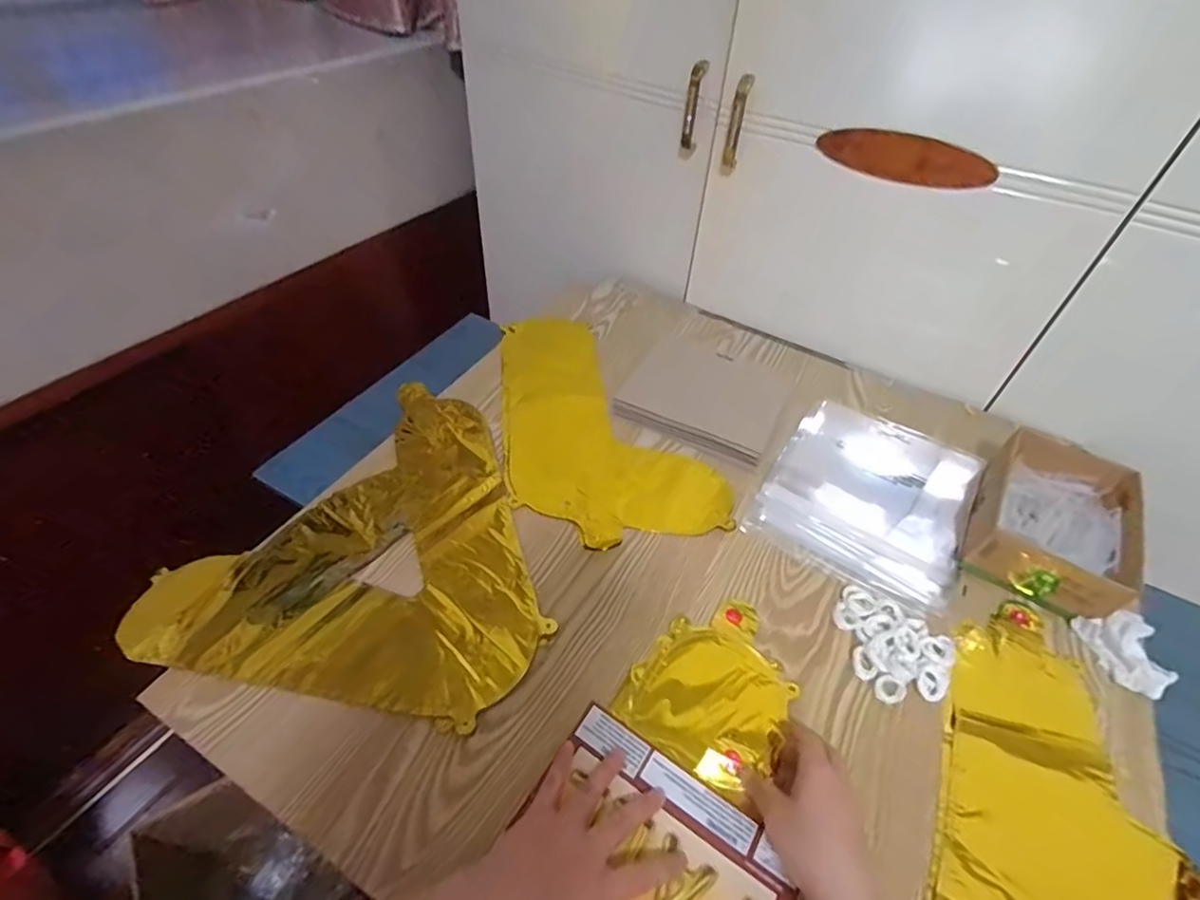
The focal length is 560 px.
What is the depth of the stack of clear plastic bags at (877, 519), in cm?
65.2
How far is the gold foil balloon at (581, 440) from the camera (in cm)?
68.9
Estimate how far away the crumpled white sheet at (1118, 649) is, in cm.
51.6
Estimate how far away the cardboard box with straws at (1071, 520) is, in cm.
59.3
